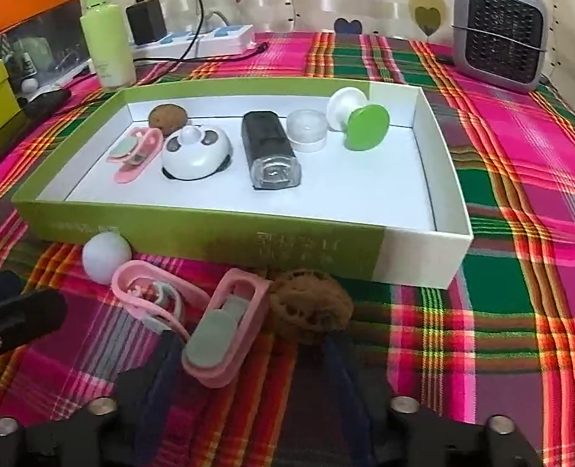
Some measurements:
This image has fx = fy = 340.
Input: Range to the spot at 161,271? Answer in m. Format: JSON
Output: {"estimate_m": 0.138}
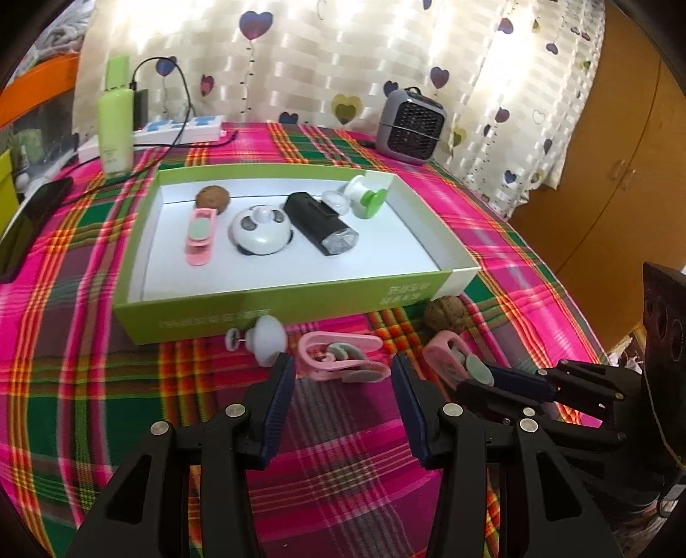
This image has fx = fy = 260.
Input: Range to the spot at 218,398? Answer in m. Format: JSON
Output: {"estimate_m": 0.112}
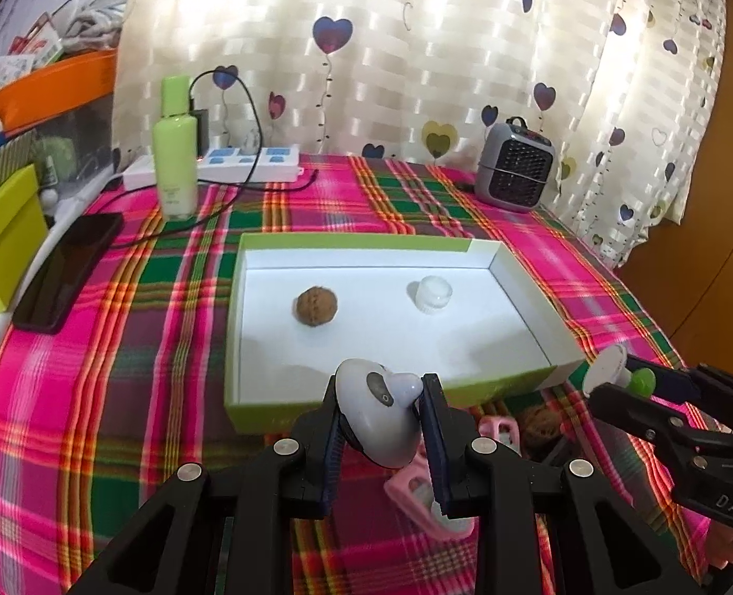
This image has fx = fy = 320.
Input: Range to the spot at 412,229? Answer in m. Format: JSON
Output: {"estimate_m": 0.339}
